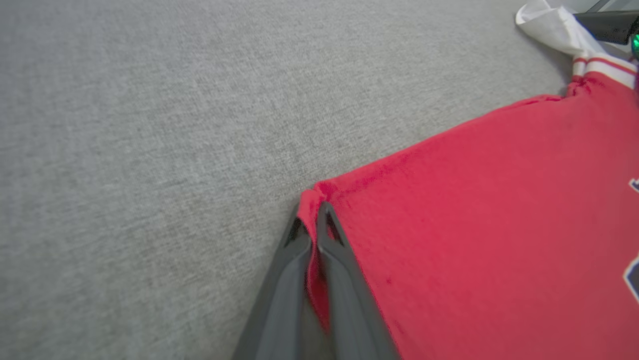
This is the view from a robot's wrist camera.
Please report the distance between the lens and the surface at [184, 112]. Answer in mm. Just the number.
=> 98
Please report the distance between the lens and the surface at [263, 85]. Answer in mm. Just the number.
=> 116
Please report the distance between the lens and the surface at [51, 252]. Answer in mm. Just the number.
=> 67
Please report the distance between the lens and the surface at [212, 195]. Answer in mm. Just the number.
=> 86
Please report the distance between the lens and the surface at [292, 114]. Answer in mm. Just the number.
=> 112
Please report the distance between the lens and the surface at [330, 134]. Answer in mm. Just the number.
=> 112
